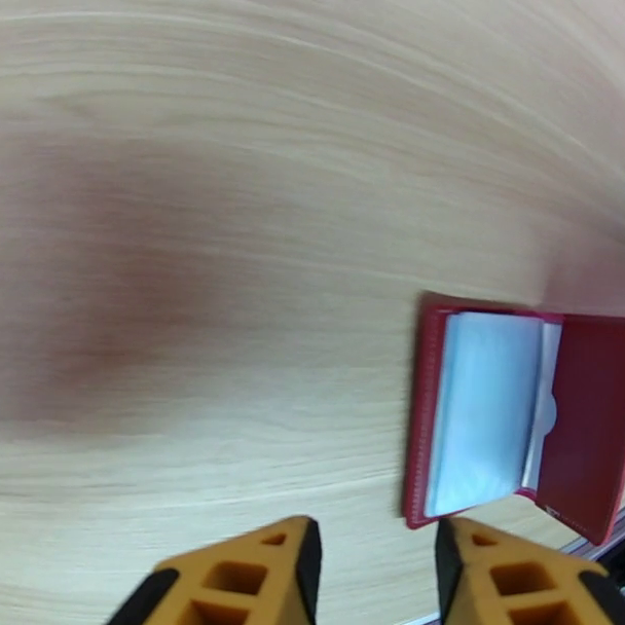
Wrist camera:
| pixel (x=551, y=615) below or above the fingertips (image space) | below |
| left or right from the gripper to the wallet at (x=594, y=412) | right |
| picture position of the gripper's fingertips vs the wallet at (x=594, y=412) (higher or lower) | lower |
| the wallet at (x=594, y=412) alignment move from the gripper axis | right: 105 millimetres / down: 39 millimetres |
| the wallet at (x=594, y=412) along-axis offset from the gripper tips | 84 millimetres |
